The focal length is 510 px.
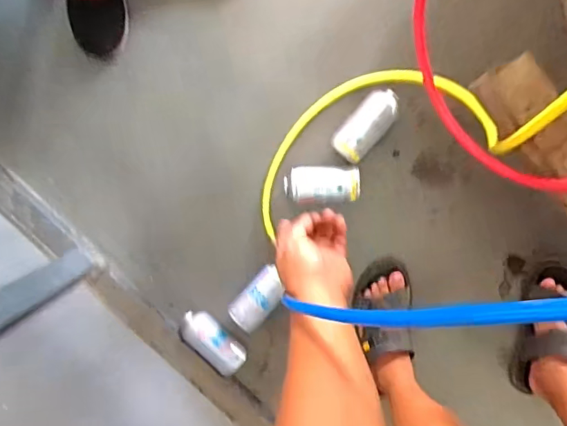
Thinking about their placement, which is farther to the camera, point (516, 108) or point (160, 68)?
point (160, 68)

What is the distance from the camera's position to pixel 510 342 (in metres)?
1.02

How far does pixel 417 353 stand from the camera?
958 millimetres

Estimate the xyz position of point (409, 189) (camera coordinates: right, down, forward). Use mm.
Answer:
(244, -46, 985)

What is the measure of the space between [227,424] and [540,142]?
750 millimetres

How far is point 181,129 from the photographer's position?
3.254ft

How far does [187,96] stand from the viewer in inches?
38.63

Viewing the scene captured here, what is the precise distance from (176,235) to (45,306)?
0.946 feet

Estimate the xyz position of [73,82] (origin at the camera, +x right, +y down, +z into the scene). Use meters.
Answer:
(-0.391, -0.243, 0.946)

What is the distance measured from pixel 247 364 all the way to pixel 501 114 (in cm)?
69.6

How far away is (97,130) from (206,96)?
215 mm

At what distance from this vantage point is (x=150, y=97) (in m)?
0.97

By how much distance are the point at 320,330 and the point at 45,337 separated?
507mm

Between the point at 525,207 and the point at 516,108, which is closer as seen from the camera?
the point at 516,108

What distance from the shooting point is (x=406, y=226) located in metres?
0.99

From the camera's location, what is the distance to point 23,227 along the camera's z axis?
97.2 cm

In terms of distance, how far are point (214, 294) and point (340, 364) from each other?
627 millimetres

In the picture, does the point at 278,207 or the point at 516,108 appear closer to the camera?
the point at 516,108

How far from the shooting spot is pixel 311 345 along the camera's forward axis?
1.474 ft

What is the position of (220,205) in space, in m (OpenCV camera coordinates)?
(-0.128, -0.016, 1.027)

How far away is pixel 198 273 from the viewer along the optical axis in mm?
1027
